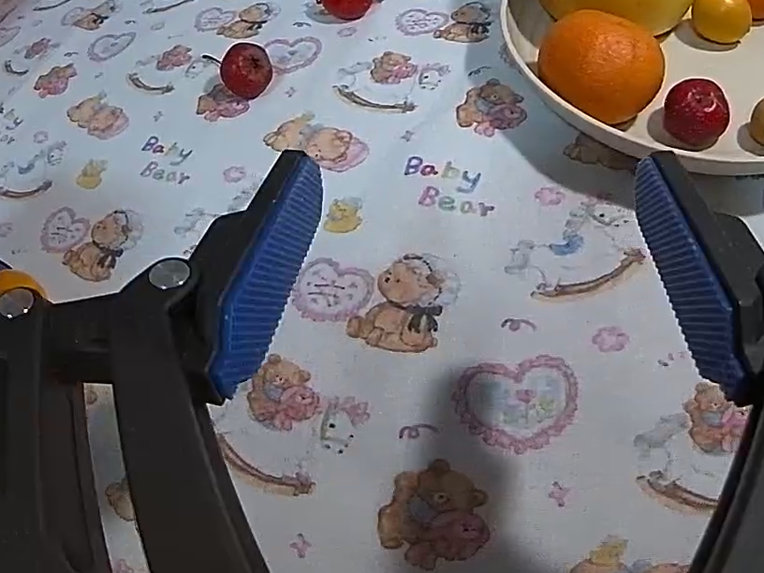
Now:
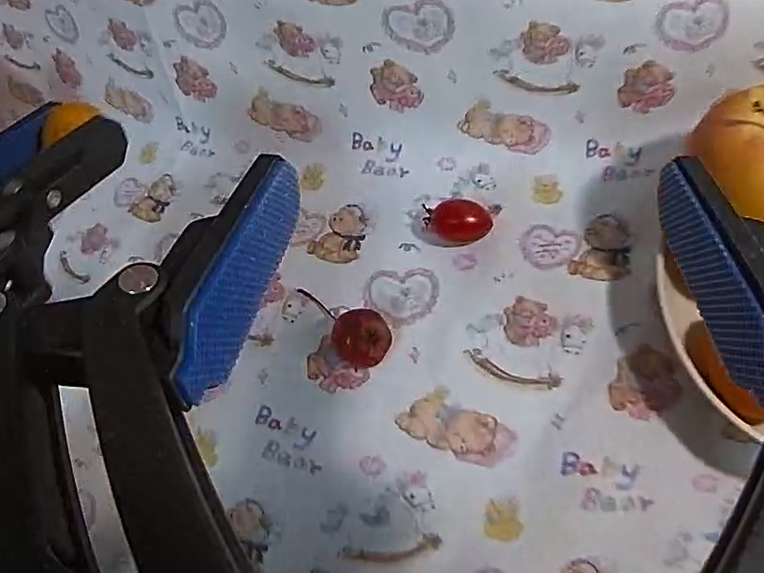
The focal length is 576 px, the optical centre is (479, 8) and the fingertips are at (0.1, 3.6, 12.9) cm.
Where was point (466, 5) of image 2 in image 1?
out of view
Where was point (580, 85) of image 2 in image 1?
out of view
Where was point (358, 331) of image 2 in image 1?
[242, 58]
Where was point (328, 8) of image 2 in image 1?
out of view
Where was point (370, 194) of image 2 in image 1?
out of view
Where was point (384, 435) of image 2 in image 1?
[251, 150]
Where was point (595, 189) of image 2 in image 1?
out of view
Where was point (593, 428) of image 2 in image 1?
[439, 139]
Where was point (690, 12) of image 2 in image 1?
out of view
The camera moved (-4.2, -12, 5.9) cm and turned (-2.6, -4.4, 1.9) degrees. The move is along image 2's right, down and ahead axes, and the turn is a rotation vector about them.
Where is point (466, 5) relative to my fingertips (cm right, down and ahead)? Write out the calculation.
In image 1: out of view, so can't triangulate
Depth by eye ≈ 27.1 cm
Right of the camera = (x - centre x) * depth / focal length = (466 - 479) * 27.1 / 576 = -0.6 cm
Down from the camera = (y - centre y) * depth / focal length = (5 - 8) * 27.1 / 576 = -0.1 cm
Offset = (right, down, depth) - fingertips = (-0.6, -0.1, 27.1) - (0.1, 3.6, 12.9) = (-0.7, -3.7, 14.2) cm
Between the fingers? no
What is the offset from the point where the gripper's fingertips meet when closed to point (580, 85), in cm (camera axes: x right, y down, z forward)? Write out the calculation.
In image 1: out of view, so can't triangulate
Depth by eye ≈ 28.6 cm
Right of the camera = (x - centre x) * depth / focal length = (580 - 479) * 28.6 / 576 = 5.0 cm
Down from the camera = (y - centre y) * depth / focal length = (85 - 8) * 28.6 / 576 = 3.8 cm
Offset = (right, down, depth) - fingertips = (5.0, 3.8, 28.6) - (0.1, 3.6, 12.9) = (4.9, 0.2, 15.7) cm
Between the fingers? no
